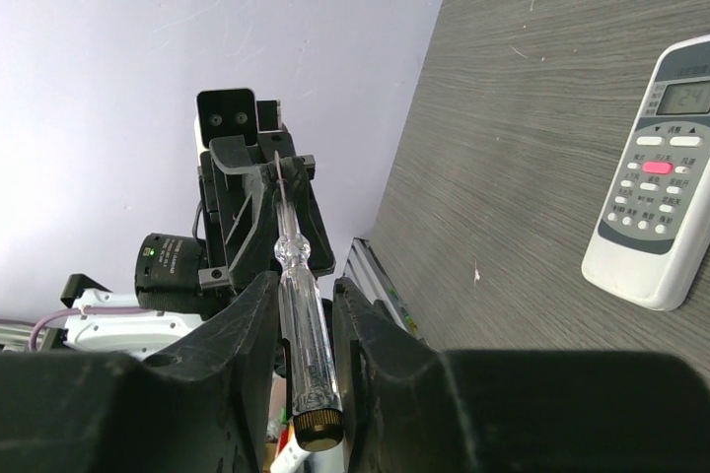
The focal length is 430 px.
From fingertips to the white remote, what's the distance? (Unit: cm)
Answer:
18.4
